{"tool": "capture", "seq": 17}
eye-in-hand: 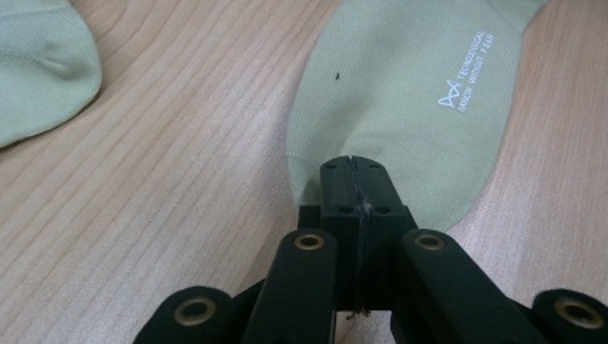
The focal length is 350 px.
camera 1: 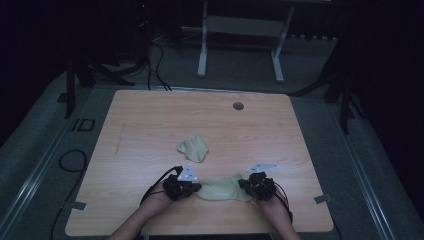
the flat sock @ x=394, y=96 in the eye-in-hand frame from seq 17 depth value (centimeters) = 11.6
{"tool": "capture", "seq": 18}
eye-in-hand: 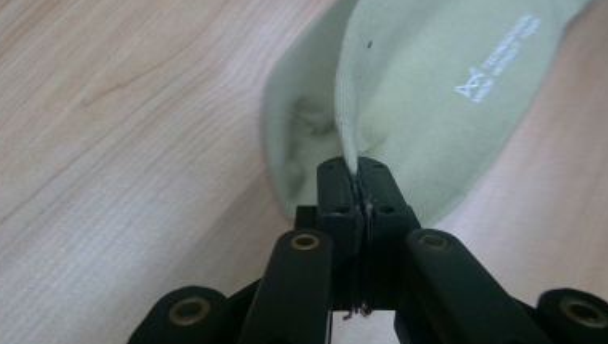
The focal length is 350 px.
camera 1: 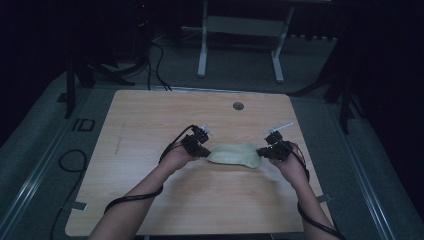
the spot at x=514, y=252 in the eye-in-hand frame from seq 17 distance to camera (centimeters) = 10.7
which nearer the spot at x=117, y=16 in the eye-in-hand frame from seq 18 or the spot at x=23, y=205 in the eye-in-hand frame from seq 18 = spot at x=23, y=205 in the eye-in-hand frame from seq 18
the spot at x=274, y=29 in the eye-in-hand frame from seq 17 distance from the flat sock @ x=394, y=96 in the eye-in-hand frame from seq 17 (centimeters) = 6.3
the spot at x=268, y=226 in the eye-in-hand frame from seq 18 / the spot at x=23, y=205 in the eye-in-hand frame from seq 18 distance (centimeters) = 9.2
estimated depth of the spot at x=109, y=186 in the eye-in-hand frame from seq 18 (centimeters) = 13.8
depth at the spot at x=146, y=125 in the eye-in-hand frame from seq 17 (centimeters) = 12.6
